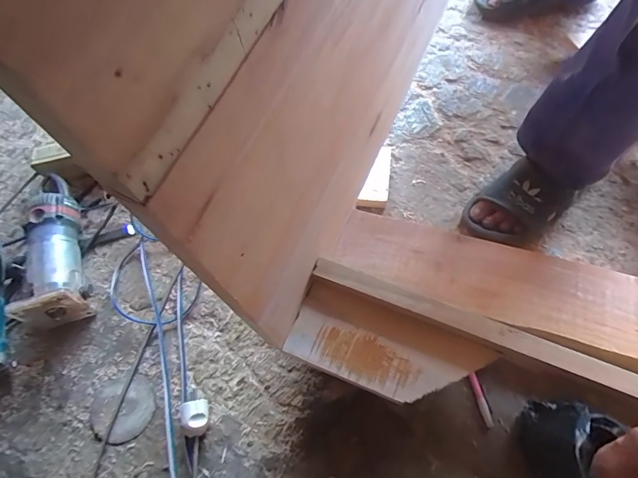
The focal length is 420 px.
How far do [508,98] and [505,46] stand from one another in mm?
143

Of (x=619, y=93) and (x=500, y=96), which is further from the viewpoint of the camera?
(x=500, y=96)

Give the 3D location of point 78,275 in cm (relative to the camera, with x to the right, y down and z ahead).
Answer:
(-35.9, 5.6, 66.3)

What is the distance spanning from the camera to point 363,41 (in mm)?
462

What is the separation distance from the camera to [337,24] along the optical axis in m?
0.389

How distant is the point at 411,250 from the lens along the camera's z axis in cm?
62.2

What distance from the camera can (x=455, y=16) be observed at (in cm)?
92.5

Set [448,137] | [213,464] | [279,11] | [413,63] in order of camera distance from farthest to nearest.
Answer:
[448,137] > [413,63] > [213,464] > [279,11]

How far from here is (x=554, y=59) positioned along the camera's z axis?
85.7 centimetres

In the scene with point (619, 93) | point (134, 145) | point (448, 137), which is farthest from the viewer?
point (448, 137)

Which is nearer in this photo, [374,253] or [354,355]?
[354,355]

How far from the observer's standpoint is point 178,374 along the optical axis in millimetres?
628

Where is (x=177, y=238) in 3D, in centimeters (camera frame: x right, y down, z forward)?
(-8.8, 0.0, 27.2)

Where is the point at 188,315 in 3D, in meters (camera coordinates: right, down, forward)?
(-0.200, 0.119, 0.673)

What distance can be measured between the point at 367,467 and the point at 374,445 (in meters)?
0.028

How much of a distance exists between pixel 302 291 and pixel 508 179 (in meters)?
0.402

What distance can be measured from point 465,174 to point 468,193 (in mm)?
38

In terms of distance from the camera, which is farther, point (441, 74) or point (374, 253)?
point (441, 74)

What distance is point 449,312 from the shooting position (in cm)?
51.5

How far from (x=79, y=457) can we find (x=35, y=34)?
0.614 m

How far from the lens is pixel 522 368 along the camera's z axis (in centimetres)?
59.1

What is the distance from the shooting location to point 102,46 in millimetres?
179

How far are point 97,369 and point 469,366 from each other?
20.85 inches
